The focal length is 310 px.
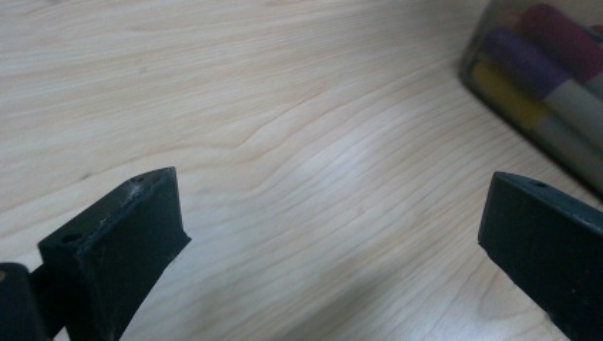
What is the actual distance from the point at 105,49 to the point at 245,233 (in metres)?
0.14

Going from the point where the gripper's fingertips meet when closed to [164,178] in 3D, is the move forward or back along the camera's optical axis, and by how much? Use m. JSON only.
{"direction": "back", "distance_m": 0.033}

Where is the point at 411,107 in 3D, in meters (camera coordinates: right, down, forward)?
(0.063, -0.037, 0.178)

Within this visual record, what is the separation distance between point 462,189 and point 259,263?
4.12 inches

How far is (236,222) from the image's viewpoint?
130 mm

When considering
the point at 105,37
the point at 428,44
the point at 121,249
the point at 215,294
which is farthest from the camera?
the point at 428,44

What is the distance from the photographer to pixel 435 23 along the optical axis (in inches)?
8.97

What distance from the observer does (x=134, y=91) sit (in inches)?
6.42

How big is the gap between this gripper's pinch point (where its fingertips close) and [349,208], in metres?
0.03

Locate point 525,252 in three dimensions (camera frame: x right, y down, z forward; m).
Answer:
(0.056, 0.020, 0.076)

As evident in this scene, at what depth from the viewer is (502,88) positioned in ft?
0.57

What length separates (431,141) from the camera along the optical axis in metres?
0.17

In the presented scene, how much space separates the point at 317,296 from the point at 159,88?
0.13 m

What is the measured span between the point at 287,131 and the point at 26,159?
11.8cm

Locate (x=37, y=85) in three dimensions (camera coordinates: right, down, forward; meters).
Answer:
(-0.137, -0.044, 0.159)

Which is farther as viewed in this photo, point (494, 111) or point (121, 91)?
point (494, 111)

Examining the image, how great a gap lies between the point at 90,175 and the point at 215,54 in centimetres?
9.7

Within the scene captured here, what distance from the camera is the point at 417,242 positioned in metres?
0.13

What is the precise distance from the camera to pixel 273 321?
112mm

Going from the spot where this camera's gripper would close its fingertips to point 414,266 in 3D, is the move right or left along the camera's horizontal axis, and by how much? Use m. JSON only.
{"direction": "right", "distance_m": 0.038}

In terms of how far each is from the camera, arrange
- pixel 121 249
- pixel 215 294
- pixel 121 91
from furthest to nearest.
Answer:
pixel 121 91
pixel 215 294
pixel 121 249

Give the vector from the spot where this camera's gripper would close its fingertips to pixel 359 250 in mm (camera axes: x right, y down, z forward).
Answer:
(14, 26, 16)

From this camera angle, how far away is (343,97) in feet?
0.58

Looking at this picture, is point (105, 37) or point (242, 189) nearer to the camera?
point (242, 189)

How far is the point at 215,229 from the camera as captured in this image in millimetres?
128

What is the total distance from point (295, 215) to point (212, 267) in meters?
0.04
